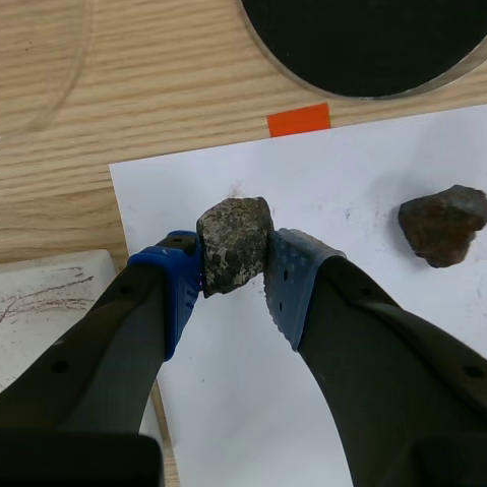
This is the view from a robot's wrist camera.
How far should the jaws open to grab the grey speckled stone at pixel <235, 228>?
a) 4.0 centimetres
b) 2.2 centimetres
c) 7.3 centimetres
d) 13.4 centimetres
b
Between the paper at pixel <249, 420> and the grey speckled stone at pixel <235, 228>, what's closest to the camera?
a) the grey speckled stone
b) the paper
a
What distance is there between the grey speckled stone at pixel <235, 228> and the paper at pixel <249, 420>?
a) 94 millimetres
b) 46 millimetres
a
